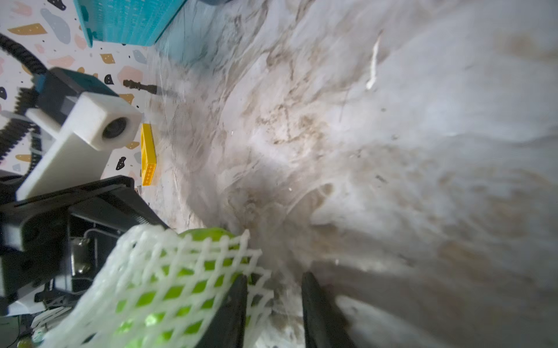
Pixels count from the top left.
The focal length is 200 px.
<question>From the camera, how far is point (124, 206), in mm?</question>
<answer>It's 159 millimeters away.</answer>
<question>Find the depth of point (120, 34). I need it in mm.</question>
<answer>340 millimeters from the camera.</answer>
<question>Camera distance of point (443, 92), in mm?</question>
<answer>I'd say 58 millimeters.</answer>
<question>For this image, determine the depth of point (283, 188). I need it in mm.</question>
<answer>Around 111 millimeters.</answer>
<question>Compute the depth of point (396, 71) in camera coordinates. I need it in mm.</question>
<answer>68 millimeters from the camera.</answer>
